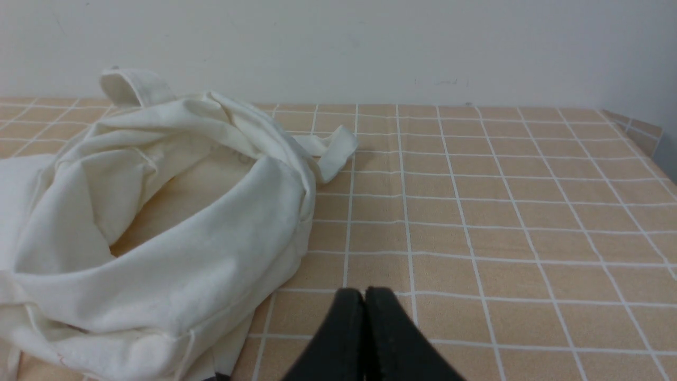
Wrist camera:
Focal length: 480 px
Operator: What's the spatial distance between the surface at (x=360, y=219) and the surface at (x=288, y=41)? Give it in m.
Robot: 0.275
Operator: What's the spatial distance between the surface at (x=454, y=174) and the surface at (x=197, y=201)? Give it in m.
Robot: 0.250
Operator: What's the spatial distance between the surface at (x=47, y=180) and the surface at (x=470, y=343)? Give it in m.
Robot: 0.294
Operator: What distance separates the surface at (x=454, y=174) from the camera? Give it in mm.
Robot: 484
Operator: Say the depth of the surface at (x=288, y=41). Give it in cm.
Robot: 57.8
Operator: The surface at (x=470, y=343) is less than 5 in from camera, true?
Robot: No.
